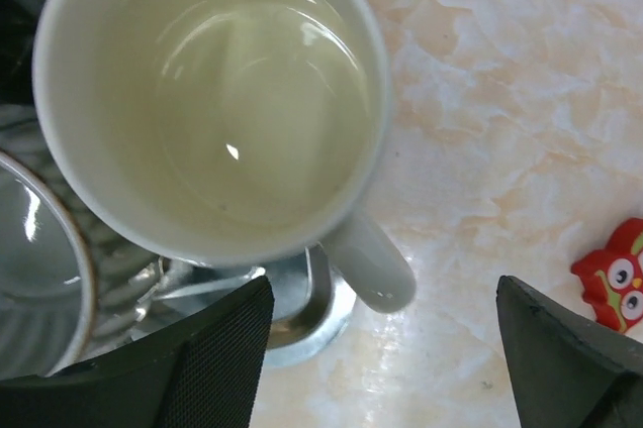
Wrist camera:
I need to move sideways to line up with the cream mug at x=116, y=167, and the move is eight centimetres to the left.
